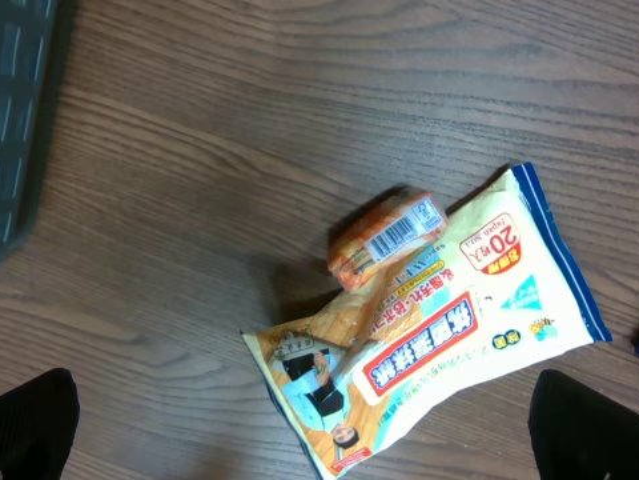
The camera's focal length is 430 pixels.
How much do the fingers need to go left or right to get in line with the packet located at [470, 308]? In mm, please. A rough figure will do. right: 114
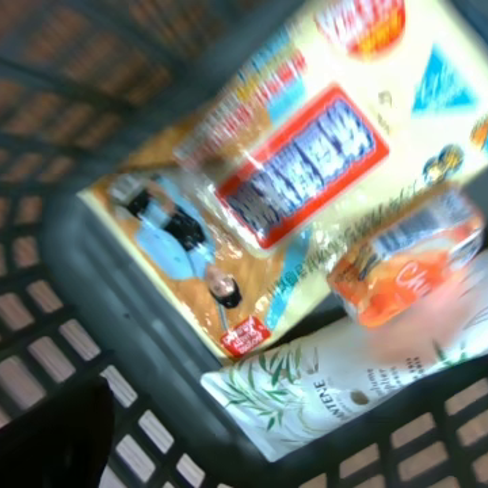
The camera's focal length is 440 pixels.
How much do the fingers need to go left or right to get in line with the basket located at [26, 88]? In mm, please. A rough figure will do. left: 107
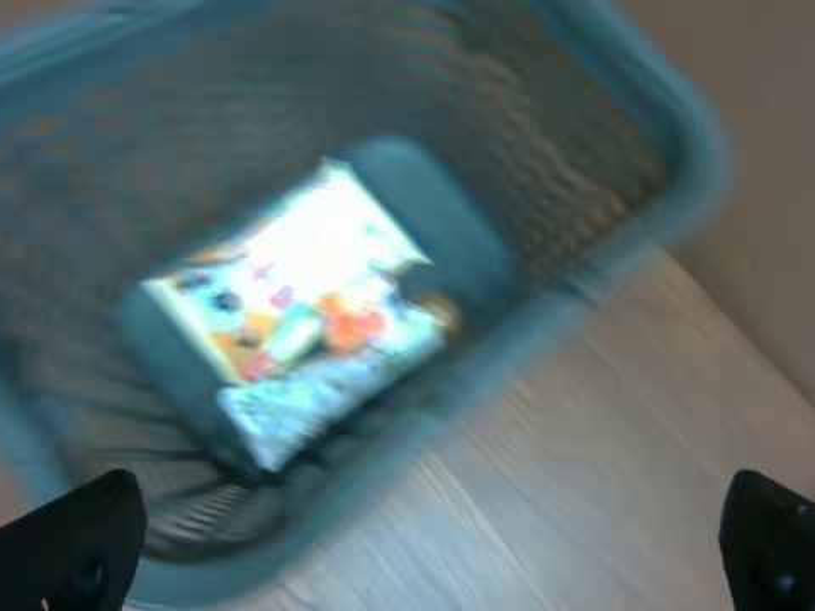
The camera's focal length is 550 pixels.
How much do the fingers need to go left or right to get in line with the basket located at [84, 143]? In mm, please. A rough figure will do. left: 219
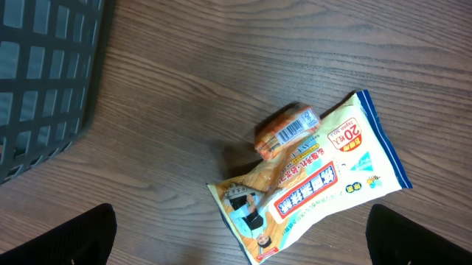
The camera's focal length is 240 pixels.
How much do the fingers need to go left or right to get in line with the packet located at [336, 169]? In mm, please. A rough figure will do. right: 118
